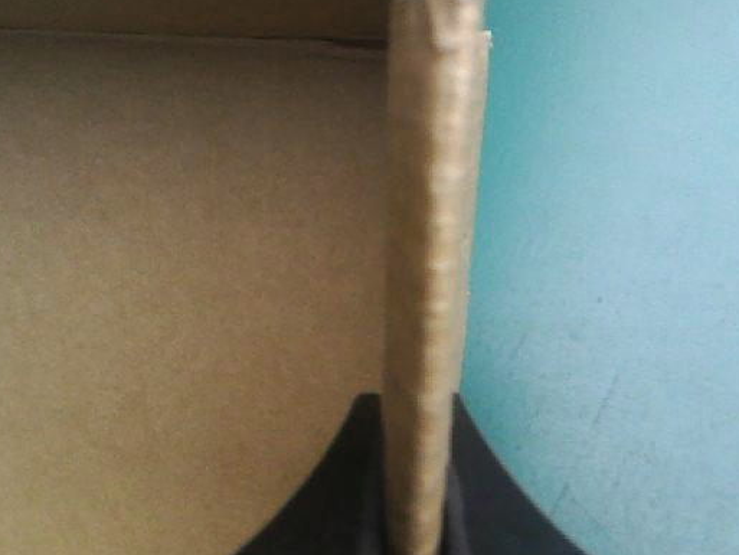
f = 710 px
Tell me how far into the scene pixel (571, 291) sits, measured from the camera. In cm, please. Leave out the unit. 35.2
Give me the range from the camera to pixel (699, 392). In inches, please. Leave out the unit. 12.8
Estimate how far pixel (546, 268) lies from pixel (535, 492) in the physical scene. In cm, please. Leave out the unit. 10.9
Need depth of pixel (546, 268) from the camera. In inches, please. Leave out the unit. 14.1
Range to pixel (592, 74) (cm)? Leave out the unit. 39.1
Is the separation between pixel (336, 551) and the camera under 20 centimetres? Yes.
